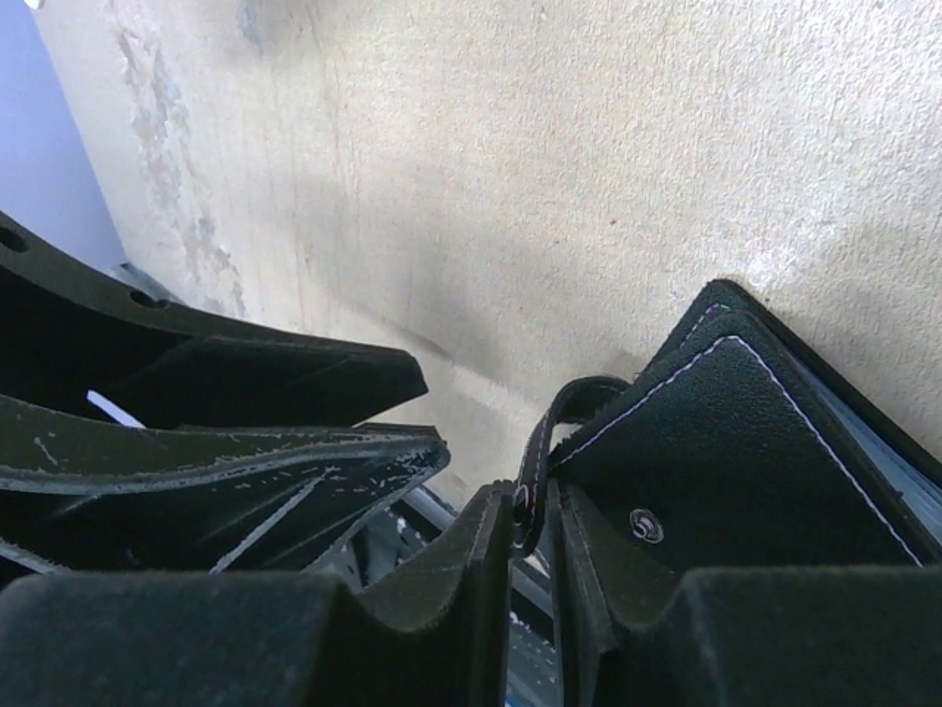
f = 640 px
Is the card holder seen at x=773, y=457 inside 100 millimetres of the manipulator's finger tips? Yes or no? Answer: Yes.
